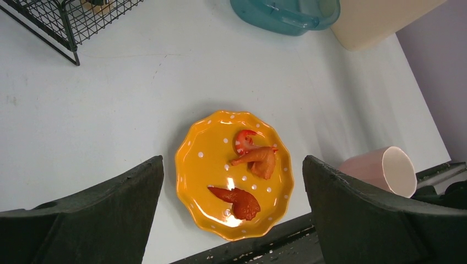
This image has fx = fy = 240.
The gap between the jaw tips and the orange plate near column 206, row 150 is about 0.218 m.
Projected onto the approach axis, the distance from the fingertips to the mug comes to 0.111 m.
Compared with the fingertips, the mug sits off to the side by 0.229 m right.
